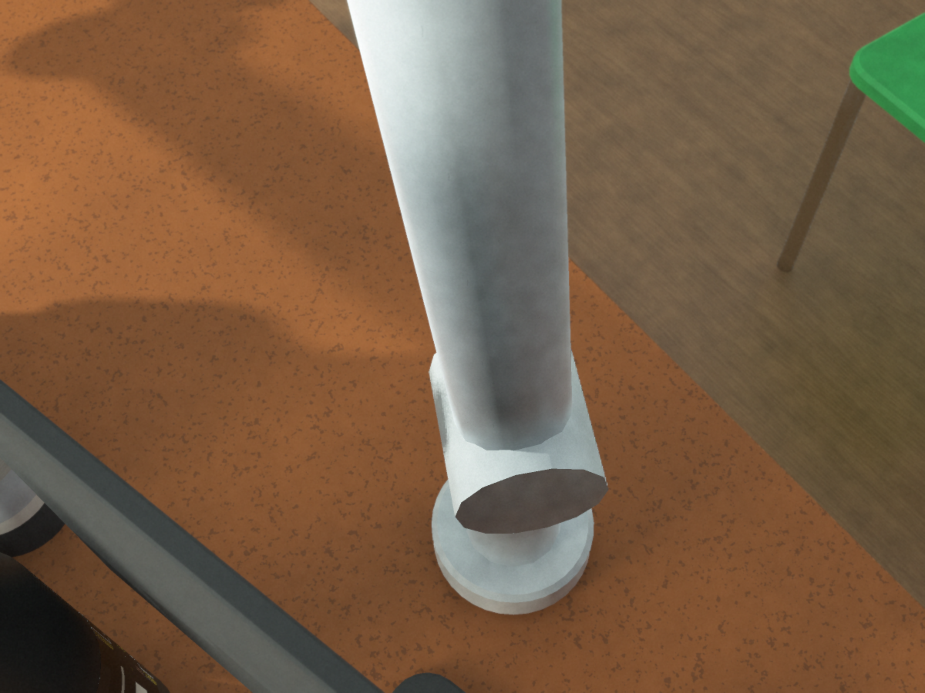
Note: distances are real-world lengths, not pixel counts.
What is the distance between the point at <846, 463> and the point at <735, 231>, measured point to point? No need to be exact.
Around 0.46 meters.
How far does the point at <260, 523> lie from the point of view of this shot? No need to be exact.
Around 0.74 meters.
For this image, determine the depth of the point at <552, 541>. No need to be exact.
Around 0.68 meters.
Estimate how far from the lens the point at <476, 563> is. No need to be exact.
Around 0.69 meters.
